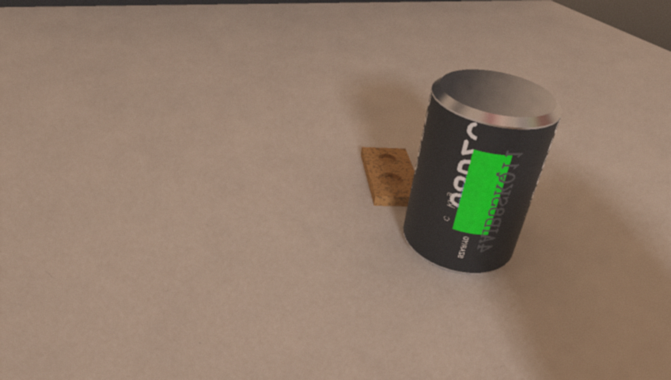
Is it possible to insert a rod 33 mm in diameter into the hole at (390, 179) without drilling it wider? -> Nope
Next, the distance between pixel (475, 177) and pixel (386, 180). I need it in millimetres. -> 124
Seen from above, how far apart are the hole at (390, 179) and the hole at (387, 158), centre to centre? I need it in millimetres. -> 31
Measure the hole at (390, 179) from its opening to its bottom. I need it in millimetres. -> 4
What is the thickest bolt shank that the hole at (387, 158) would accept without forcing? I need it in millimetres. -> 14
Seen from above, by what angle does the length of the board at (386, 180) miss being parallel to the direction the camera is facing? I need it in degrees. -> 9
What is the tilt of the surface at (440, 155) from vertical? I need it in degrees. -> 0
